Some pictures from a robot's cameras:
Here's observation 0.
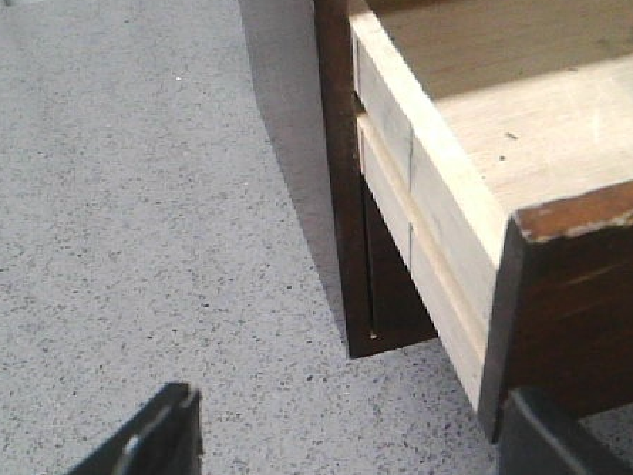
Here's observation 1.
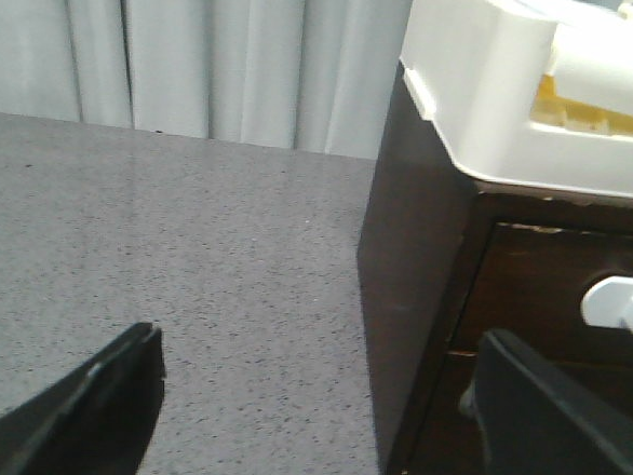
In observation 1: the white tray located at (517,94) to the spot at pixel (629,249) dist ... 0.094 m
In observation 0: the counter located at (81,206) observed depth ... 0.466 m
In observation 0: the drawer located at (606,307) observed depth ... 0.149 m
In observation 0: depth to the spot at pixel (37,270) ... 0.424 m
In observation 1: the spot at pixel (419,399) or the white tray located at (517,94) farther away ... the spot at pixel (419,399)
